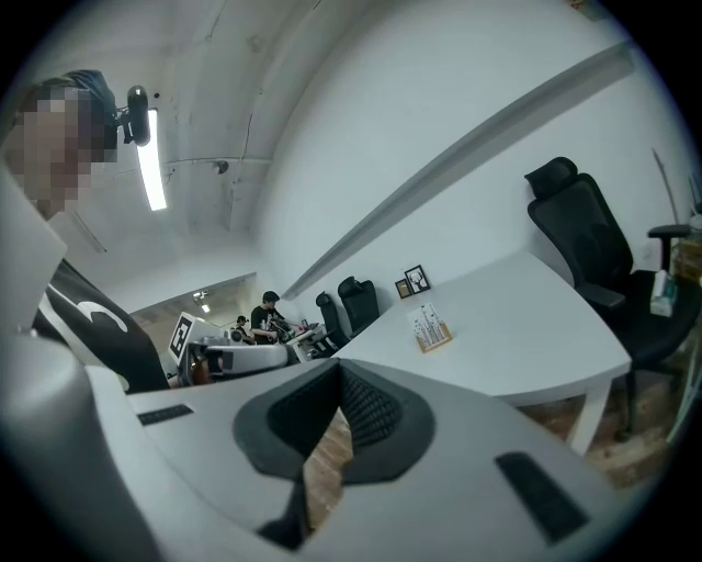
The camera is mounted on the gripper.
depth of the card at 427,322
Use centimeters. Number only. 46
distance from camera to pixel 272,148 in centimeters? Number only. 164
In this picture, how far from the camera is pixel 408,166 in centimeters? Number only. 88
Next: pixel 483,152 or pixel 392,218, which is closer to the camera? pixel 483,152
Distance of pixel 267,251 from the lens in centimeters? Number only. 262
